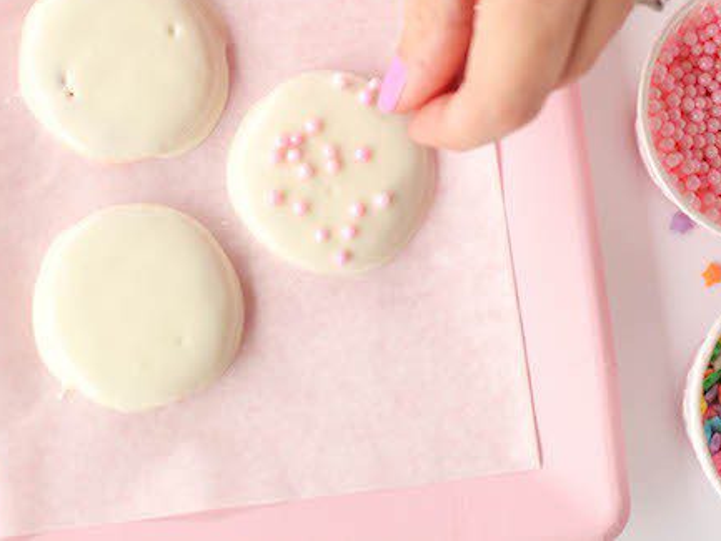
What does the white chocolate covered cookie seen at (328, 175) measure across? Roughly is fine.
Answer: 5 cm
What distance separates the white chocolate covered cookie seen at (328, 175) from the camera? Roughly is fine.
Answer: 39 cm
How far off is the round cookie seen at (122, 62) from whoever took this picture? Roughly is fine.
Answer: 39 cm
